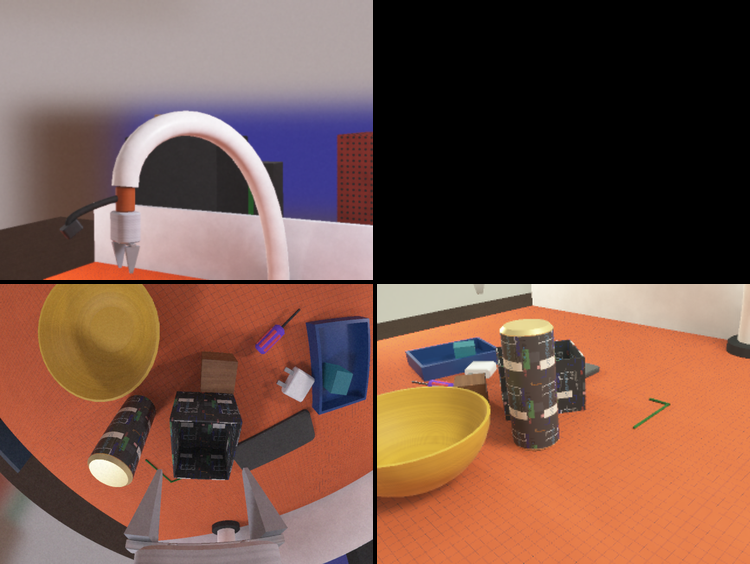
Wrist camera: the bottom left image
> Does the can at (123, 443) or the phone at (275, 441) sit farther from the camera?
the phone
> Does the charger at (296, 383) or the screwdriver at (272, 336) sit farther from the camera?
the charger
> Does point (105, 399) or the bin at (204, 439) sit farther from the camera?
the bin at (204, 439)
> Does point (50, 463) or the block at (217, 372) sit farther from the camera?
point (50, 463)
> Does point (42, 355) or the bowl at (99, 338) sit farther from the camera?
the bowl at (99, 338)
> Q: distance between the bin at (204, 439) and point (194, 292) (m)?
0.224 meters
